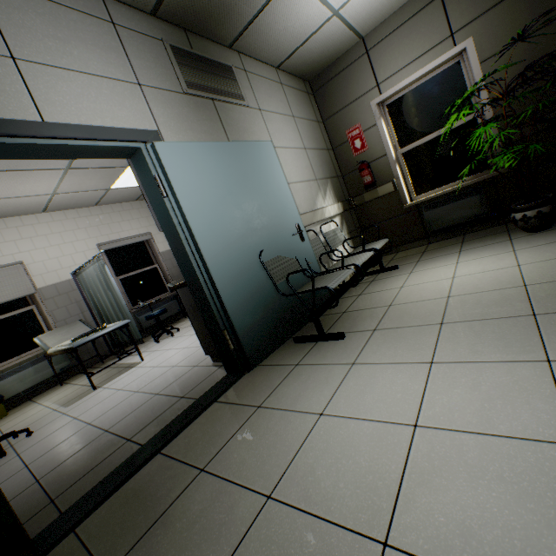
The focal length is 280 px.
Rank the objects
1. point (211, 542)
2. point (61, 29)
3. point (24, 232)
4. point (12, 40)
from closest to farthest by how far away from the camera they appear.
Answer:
point (211, 542)
point (12, 40)
point (61, 29)
point (24, 232)

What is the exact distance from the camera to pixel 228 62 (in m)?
3.24

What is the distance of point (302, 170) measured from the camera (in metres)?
4.02

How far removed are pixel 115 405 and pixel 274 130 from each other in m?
3.81

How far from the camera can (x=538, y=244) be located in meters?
2.72

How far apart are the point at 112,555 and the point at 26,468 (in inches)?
73.5

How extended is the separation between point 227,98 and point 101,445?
3543mm

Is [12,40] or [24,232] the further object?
[24,232]

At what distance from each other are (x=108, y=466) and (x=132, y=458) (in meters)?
0.24

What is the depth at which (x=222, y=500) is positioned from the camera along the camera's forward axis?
1.25 meters

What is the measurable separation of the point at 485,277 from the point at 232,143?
2654 millimetres

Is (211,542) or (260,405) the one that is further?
(260,405)

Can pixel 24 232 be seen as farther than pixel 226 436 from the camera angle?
Yes

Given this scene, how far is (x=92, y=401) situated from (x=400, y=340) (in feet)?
12.0

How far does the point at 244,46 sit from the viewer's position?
11.0ft

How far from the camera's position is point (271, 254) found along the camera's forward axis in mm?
2834

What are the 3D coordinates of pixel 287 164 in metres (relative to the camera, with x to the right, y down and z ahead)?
(0.12, -1.52, 3.74)

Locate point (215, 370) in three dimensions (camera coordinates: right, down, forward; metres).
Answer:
(-0.64, 0.95, 2.84)

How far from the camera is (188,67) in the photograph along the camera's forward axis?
8.98 feet

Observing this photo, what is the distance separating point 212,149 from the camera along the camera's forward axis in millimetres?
2553

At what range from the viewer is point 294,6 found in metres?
3.07

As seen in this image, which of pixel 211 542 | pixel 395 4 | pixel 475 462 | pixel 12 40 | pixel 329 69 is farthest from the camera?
pixel 329 69

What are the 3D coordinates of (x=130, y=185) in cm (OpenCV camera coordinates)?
(-324, -203, 611)
